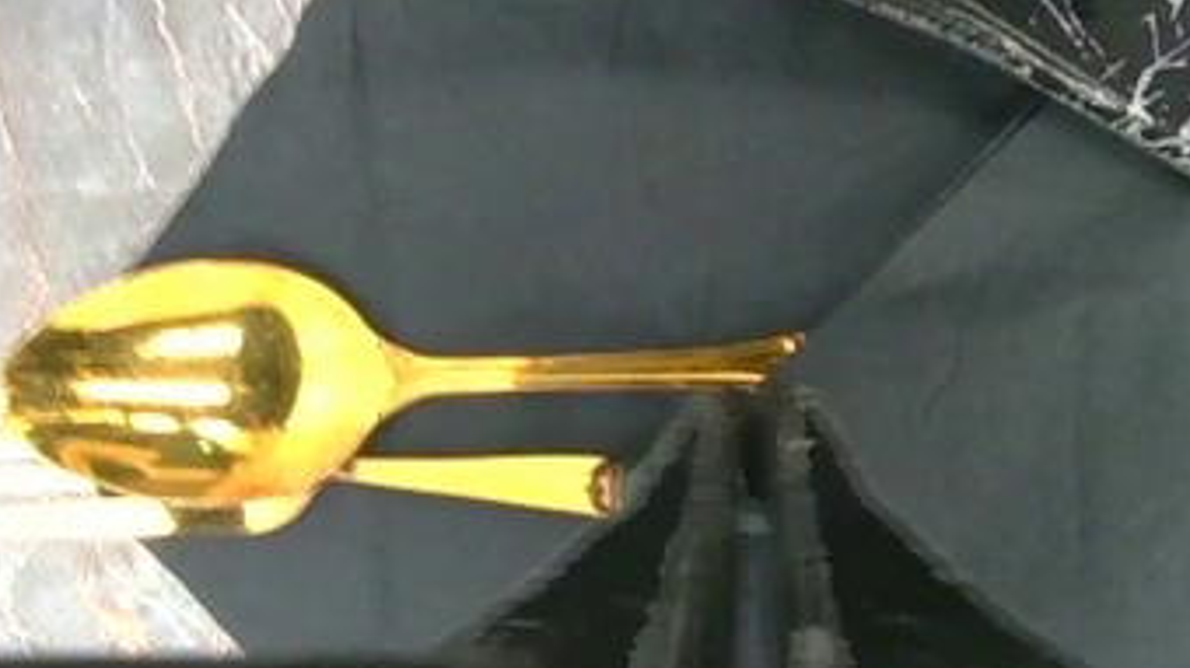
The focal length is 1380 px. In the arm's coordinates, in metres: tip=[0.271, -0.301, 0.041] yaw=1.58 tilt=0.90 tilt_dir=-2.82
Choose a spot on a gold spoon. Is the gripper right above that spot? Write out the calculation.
Gold spoon: pixel (194, 382)
Where the gripper would land: (825, 391)
Gap right in the picture ≈ -0.084 m
Gap up in the picture ≈ -0.001 m
Picture right, in the arm's axes = (cos(yaw), sin(yaw)) = (cos(1.58), sin(1.58)) = (-0.009, 1.000)
Picture up, in the arm's axes = (-sin(yaw), cos(yaw)) = (-1.000, -0.009)
Move = gap right × picture right + gap up × picture up = -0.084 × (-0.009, 1.000) + (-0.001) × (-1.000, -0.009) = (0.002, -0.084) m
Goal = tip + move = (0.271, -0.301) + (0.002, -0.084) = (0.273, -0.385) m
Distance to move = √(0.002² + (-0.084)²) = 0.084 m
Lined up (within 0.02 m)? 0.084 ≥ 0.02, so no
